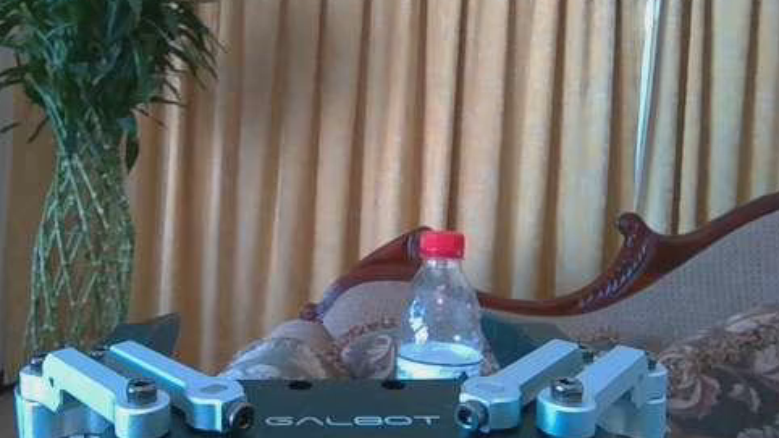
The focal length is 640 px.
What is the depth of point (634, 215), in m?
1.75
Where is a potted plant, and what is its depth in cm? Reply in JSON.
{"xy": [101, 33], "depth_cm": 185.8}
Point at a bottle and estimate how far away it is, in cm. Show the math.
Pixel: (438, 332)
Endpoints: (409, 305), (479, 305)
Span in pixels = 479 - 409 = 70 px
Real span ~ 5.3 cm
Distance = focal length * real span / span in pixels = 640 * 5.3 / 70 = 48.5 cm
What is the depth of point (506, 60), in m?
2.32
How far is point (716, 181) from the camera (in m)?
2.19
